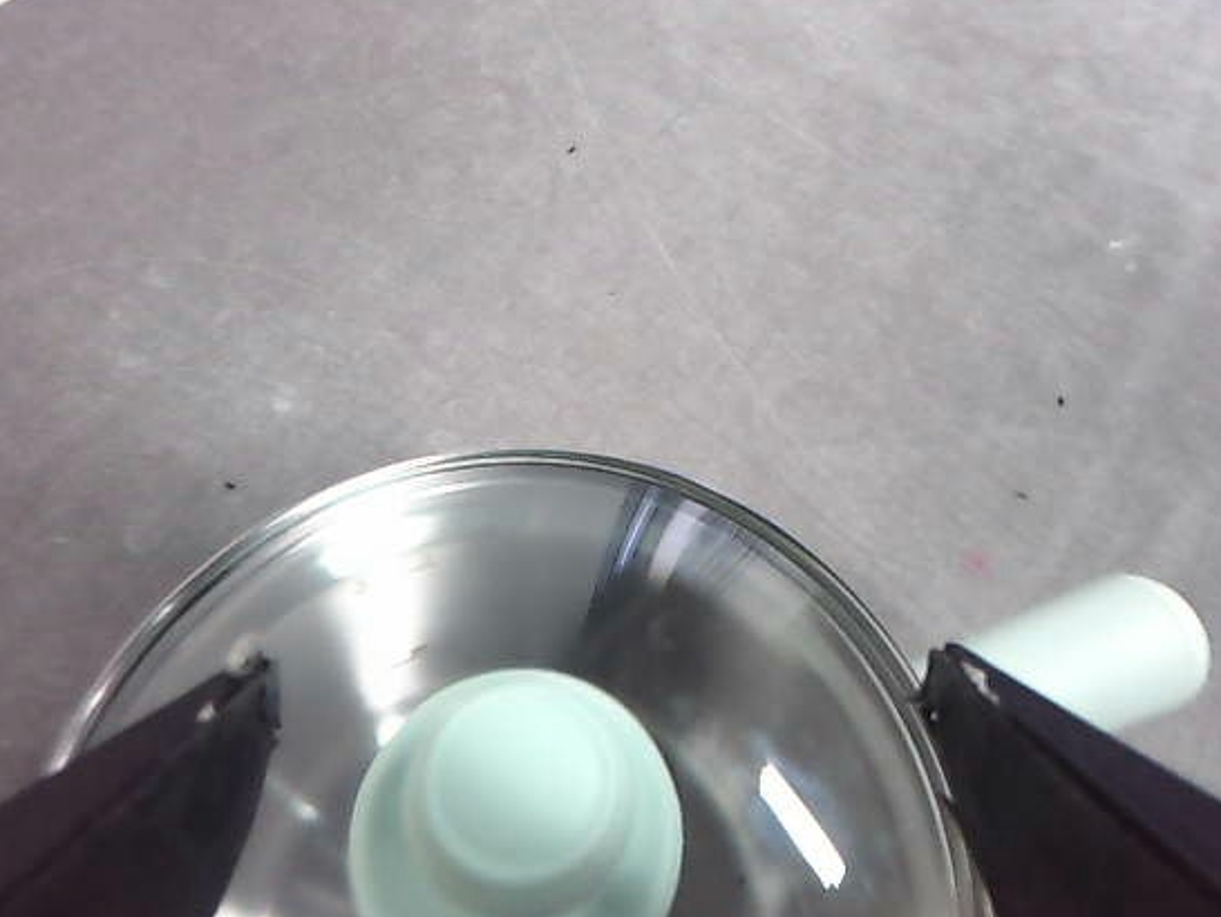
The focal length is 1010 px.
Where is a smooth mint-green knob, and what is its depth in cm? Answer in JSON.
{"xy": [515, 828], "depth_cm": 13.5}
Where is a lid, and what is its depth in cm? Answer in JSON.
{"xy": [437, 571], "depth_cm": 20.0}
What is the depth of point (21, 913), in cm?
7.7
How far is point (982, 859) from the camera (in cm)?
10.8
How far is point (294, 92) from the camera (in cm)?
48.9
